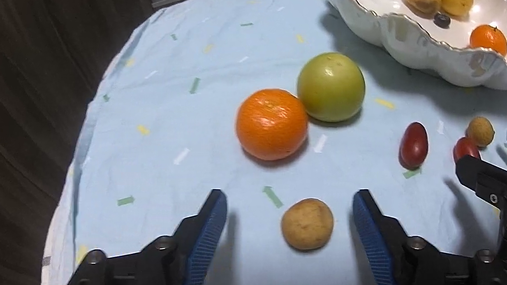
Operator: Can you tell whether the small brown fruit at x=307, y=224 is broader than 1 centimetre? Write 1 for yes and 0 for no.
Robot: 1
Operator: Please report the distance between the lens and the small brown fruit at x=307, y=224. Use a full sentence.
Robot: Looking through the camera, the small brown fruit at x=307, y=224 is about 11.2 centimetres away.
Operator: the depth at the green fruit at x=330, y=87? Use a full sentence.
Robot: As far as I can tell, the green fruit at x=330, y=87 is 15.3 centimetres from the camera.
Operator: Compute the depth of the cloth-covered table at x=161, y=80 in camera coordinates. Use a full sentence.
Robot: The cloth-covered table is at a depth of 21.5 centimetres.
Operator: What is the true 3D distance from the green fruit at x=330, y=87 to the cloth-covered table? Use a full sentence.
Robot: The vector from the green fruit at x=330, y=87 to the cloth-covered table has a length of 16.1 centimetres.
